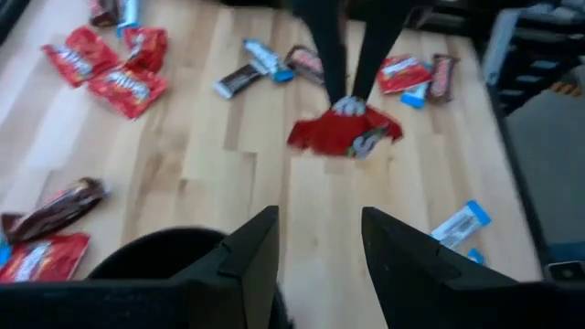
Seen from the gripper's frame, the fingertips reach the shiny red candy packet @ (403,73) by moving 15.7 centimeters to the right, 3.6 centimeters up and 38.5 centimeters forward.
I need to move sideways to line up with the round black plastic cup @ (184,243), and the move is 9.8 centimeters to the left.
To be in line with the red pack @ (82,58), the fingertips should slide 29.9 centimeters to the left.
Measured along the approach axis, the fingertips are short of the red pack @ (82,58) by 32.5 centimeters.
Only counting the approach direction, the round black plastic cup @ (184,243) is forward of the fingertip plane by 10.1 centimeters.
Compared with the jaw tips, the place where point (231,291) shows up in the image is lower.
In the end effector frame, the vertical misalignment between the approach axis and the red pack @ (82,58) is 5.9 centimeters up.
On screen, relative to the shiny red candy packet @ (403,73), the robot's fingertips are lower.
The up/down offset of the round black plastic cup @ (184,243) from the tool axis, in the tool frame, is 8.0 centimeters down.
